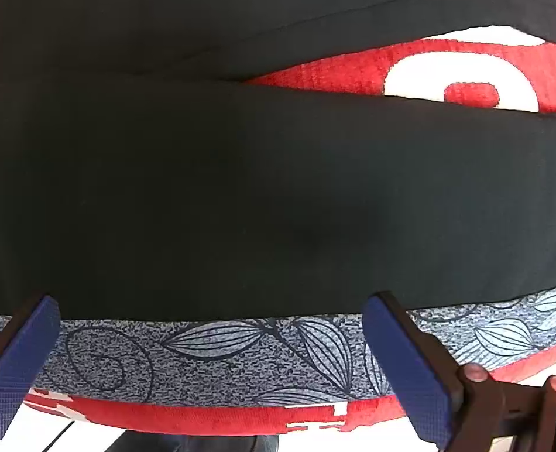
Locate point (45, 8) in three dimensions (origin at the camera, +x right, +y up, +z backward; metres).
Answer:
(-0.129, 0.125, -0.147)

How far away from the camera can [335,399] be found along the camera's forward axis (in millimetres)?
167

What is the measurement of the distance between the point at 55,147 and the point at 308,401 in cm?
17.6

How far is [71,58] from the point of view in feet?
0.48

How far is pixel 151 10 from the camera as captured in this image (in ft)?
0.50

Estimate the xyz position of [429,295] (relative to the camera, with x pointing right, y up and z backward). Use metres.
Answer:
(0.074, -0.034, -0.161)

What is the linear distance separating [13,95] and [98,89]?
54 millimetres

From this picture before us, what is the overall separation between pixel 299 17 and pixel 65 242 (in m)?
0.16

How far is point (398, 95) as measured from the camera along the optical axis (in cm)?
16.3

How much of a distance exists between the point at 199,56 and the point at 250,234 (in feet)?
0.28

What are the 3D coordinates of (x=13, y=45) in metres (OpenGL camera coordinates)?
(-0.147, 0.102, -0.144)

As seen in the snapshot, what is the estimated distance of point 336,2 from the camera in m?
0.16

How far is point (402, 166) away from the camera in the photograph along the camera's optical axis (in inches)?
6.05

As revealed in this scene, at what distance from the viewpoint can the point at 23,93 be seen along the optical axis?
0.14 m

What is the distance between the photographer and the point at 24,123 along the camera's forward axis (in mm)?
141

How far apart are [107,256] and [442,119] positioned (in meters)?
0.17

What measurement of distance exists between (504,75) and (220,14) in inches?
6.52

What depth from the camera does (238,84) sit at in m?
0.15
